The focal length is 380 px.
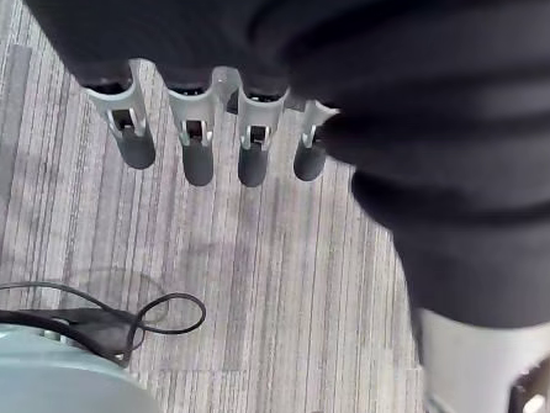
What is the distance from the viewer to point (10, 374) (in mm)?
268

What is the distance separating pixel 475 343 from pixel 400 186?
53 millimetres

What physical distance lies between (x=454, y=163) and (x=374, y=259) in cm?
70.9

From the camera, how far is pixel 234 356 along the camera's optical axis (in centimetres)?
62.9

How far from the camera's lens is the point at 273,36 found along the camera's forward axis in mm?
94

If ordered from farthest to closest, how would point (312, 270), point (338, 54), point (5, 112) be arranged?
point (312, 270), point (5, 112), point (338, 54)

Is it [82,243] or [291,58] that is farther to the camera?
[82,243]

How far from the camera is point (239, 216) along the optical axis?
2.175 ft

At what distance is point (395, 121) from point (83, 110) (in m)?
0.623

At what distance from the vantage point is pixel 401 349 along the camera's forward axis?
2.507 feet

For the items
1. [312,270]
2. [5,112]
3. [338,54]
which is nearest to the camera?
[338,54]

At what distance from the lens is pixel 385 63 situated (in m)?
0.071

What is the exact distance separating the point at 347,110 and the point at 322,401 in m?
0.706

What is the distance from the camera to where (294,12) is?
0.084 metres

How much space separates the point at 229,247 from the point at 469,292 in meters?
0.569

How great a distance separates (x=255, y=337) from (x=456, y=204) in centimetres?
61.0

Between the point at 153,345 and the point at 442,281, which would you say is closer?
the point at 442,281

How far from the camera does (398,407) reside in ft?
2.445

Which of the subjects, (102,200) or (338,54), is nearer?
(338,54)

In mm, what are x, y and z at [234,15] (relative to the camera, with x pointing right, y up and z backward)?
(-10, 44, -96)

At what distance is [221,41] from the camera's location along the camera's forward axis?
11.0 cm

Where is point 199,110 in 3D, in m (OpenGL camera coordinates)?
(-0.033, 0.041, -0.169)

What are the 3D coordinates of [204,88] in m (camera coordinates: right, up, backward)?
(-0.030, 0.048, -0.162)
